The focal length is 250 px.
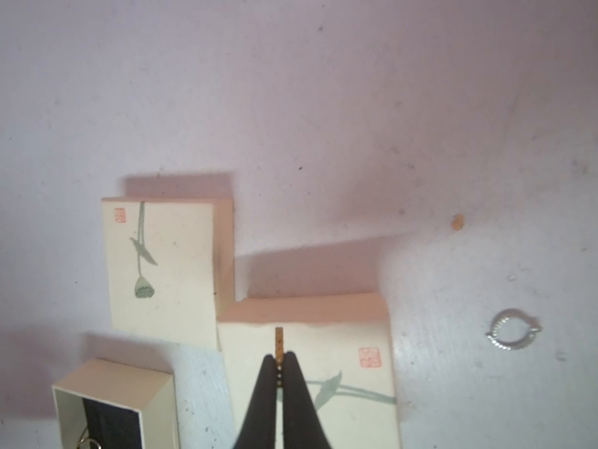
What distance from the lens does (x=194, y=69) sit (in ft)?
0.523

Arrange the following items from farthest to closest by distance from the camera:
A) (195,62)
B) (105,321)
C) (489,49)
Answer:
(105,321), (195,62), (489,49)

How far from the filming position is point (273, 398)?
7.1 cm

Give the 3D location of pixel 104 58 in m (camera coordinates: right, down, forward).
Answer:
(-0.142, -0.113, 0.172)

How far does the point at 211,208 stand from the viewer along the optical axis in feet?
0.473

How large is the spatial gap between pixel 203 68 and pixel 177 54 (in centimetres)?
2.2

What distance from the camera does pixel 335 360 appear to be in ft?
0.406

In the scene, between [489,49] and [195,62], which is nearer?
[489,49]

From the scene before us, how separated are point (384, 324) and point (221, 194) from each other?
0.120 m

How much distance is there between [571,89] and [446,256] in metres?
0.088

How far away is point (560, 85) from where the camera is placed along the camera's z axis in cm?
12.5

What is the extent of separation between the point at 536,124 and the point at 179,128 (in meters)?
0.199

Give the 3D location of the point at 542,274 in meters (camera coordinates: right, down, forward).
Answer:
(0.121, 0.023, 0.135)

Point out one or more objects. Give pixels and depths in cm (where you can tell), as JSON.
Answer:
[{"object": "cream lotus-print lid", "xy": [343, 350], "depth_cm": 12.2}, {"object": "gold ring", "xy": [279, 339]}]

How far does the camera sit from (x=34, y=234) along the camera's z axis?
20.7cm

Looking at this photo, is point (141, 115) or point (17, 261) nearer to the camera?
point (141, 115)

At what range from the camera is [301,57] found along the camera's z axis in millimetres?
146

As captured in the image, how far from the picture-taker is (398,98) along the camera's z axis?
0.139 meters
